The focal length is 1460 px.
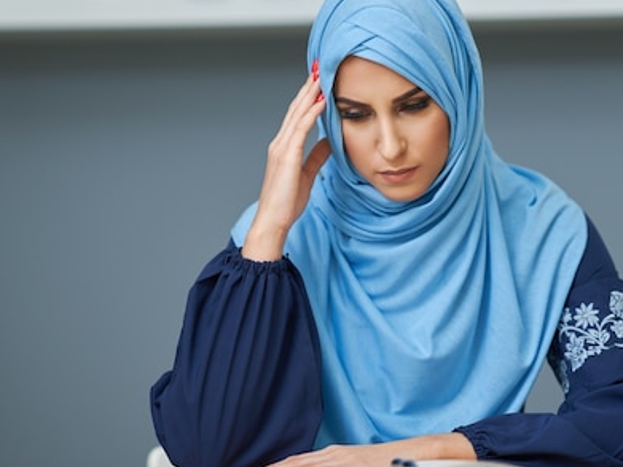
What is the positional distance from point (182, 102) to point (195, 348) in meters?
1.45

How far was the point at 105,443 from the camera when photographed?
10.8 ft

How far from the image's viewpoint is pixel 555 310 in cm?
198

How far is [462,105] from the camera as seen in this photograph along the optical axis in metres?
2.00

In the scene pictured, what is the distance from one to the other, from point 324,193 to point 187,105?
1229 millimetres

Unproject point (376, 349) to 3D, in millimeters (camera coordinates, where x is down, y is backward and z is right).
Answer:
(157, -1978, 88)

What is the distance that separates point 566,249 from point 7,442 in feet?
5.62

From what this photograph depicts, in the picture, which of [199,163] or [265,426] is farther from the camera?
[199,163]

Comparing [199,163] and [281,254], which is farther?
[199,163]

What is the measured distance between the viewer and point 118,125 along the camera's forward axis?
3290mm

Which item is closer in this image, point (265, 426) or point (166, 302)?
point (265, 426)

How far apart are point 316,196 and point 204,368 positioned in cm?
36

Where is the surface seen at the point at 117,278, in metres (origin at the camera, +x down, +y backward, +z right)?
(0.10, -3.30, -0.44)

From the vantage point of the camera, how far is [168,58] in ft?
10.7

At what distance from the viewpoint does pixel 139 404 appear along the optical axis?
3.27 m

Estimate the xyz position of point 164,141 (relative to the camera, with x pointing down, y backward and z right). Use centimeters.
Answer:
(-21, -328, -33)

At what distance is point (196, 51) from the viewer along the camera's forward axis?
129 inches

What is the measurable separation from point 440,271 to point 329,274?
0.16 metres

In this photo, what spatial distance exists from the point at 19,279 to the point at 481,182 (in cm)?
158

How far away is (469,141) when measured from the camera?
2013 millimetres

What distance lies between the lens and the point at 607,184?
3137 mm
